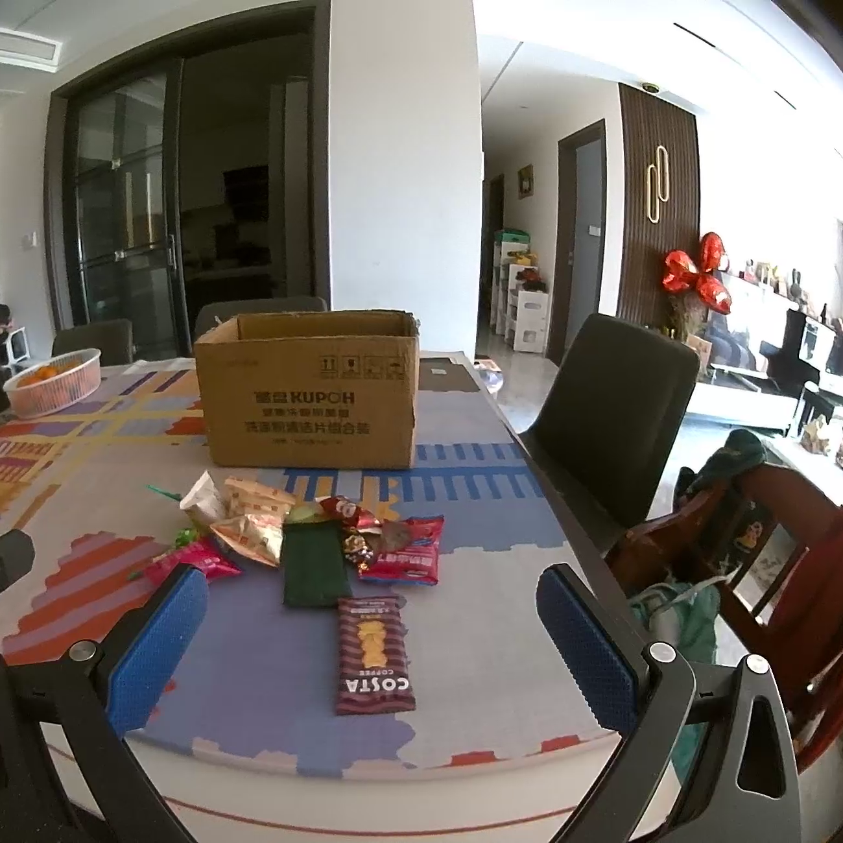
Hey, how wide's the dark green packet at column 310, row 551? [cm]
Best guess: 5.0 cm.
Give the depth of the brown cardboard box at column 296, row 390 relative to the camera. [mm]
395 mm or so.
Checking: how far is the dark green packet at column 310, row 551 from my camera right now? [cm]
31.7 cm.
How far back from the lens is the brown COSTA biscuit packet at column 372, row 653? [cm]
It's roughly 23.1 cm from the lens.
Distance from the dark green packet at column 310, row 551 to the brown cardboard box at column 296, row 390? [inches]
It comes to 6.5 in.
